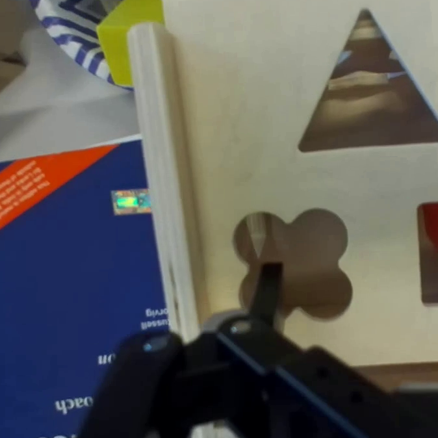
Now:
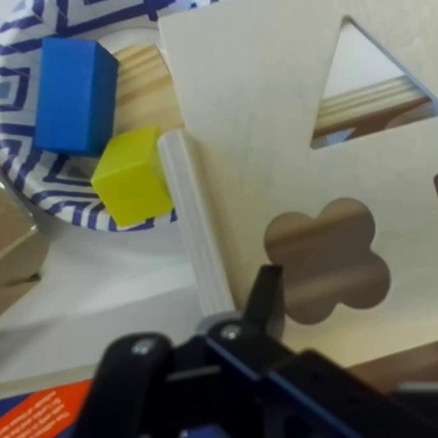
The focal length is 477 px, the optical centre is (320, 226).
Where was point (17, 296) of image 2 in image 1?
[4, 80]
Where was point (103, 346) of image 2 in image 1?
[88, 137]
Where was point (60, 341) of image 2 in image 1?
[47, 130]
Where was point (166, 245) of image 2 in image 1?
hidden
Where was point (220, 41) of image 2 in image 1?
out of view
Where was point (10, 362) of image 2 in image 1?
[3, 147]
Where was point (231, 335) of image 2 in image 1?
on the gripper
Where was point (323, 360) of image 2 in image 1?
on the gripper
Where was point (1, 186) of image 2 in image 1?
out of view
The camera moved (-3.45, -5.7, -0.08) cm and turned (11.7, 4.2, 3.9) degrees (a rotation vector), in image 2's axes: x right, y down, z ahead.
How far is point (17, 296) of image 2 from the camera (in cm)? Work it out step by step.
Match in image 1: (4, 80)
Lens distortion: small
Corrected for the turn = (4, 80) rotated by (-11.7, -4.2, -3.9) degrees = (-42, 200)
Shift in y = 200 - 296 = -96 px
Pixels from centre = 200 - 226 = -26 px
Depth = (focal length × move down - pixels from centre × move ahead) / shift = (477 × (-5.7) - (-26) × (-0.08)) / (-96) = (-2718.9 - 2.08) / (-96) = -2720.98 / (-96) = 28.3 cm
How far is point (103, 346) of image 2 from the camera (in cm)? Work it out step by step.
Match in image 1: (88, 137)
Lens distortion: small
Corrected for the turn = (88, 137) rotated by (-11.7, -4.2, -3.9) degrees = (44, 251)
Shift in y = 251 - 346 = -95 px
Pixels from centre = 251 - 226 = 25 px
Depth = (focal length × move down - pixels from centre × move ahead) / shift = (477 × (-5.7) - 25 × (-0.08)) / (-95) = (-2718.9 - (-2)) / (-95) = -2716.9 / (-95) = 28.6 cm
